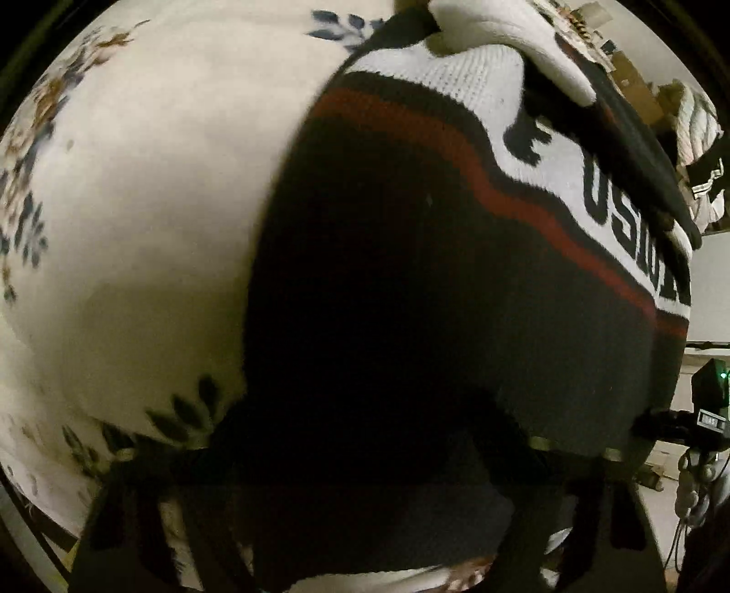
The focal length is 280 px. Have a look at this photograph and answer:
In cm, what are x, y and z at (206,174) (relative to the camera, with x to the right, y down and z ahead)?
(-6.6, -5.6, 9.5)

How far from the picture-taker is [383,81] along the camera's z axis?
103 millimetres

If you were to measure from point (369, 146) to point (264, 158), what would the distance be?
0.147ft

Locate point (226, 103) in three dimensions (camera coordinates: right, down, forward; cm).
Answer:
(-6.5, -9.7, 9.5)

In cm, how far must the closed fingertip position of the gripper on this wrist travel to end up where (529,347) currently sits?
9.1

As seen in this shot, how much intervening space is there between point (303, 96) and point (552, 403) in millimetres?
219

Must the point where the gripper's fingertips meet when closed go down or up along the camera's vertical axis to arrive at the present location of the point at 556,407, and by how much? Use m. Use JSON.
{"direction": "down", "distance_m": 0.028}

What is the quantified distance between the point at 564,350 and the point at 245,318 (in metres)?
0.17

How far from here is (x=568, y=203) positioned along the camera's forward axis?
138 millimetres

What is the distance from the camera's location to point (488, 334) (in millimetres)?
126

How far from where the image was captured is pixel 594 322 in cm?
14.7

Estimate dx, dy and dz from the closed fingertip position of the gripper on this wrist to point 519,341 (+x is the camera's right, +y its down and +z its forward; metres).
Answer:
(0.081, -0.018, 0.003)

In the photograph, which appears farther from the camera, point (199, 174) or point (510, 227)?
point (510, 227)

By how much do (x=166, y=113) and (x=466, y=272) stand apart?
0.17 m

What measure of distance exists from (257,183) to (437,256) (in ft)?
0.27

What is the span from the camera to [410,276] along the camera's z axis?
0.376ft

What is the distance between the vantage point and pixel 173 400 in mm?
100

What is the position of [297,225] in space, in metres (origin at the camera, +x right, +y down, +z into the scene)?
(-0.027, -0.033, 0.106)

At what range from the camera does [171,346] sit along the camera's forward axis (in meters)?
0.10

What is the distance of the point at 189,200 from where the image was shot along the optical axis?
0.308 feet

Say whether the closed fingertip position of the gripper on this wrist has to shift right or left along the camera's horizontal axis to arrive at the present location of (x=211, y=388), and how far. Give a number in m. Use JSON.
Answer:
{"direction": "left", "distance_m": 0.065}

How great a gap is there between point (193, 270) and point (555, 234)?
18.7cm

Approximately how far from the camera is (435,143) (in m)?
0.11

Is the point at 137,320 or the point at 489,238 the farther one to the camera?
the point at 489,238
